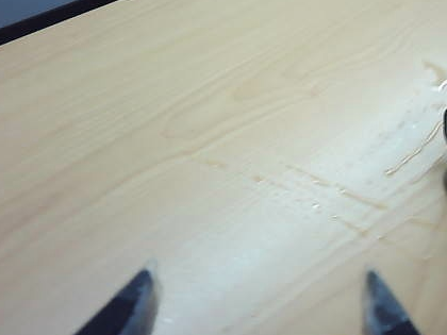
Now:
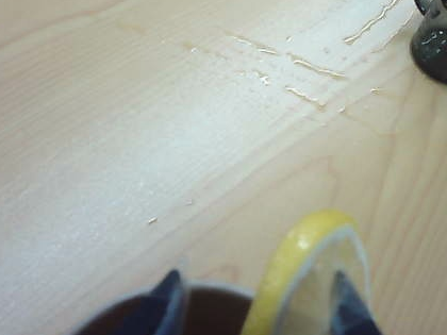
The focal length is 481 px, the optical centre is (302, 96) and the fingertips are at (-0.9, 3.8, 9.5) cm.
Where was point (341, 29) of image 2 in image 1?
[382, 162]
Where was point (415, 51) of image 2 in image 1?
out of view
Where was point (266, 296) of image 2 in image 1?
out of view
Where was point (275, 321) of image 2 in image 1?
out of view
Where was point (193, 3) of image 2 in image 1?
[263, 142]
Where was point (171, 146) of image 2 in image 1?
[242, 265]
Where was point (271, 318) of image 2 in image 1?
out of view
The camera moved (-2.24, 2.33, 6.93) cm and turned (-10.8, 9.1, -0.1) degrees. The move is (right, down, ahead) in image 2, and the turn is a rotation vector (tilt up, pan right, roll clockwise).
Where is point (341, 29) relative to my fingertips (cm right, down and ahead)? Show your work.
In image 1: (382, 162)
Lens distortion: small
With the camera's turn undone = (382, 162) rotated by (10.8, -9.1, 0.1) degrees = (304, 71)
Disparity in y = 71 - 29 = 42 px
Pixels from centre = 71 - 96 = -25 px
Depth = (focal length * move down - pixels from centre * move ahead) / disparity = (481 * 2.33 - (-25) * 6.93) / 42 = (1120.73 - (-173.25)) / 42 = 1293.98 / 42 = 30.8 cm
Right of the camera = (x - centre x) * depth / focal length = (341 - 302) * 30.8 / 481 = 2.5 cm
Down from the camera = (y - centre y) * depth / focal length = (29 - 96) * 30.8 / 481 = -4.3 cm
From the fingertips = (right, down, depth) - fingertips = (2.5, -4.3, 30.8) - (-0.9, 3.8, 9.5) = (3.4, -8.1, 21.3) cm
If I closed now, would that point be between the fingertips? no
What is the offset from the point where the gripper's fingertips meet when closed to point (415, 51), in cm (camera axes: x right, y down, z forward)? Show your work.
In image 1: out of view, so can't triangulate
Estimated depth: about 29.7 cm
Right of the camera = (x - centre x) * depth / focal length = (415 - 302) * 29.7 / 481 = 7.0 cm
Down from the camera = (y - centre y) * depth / focal length = (51 - 96) * 29.7 / 481 = -2.8 cm
From the fingertips = (right, down, depth) - fingertips = (7.0, -2.8, 29.7) - (-0.9, 3.8, 9.5) = (7.9, -6.6, 20.2) cm
If I closed now, would that point be between the fingertips? no
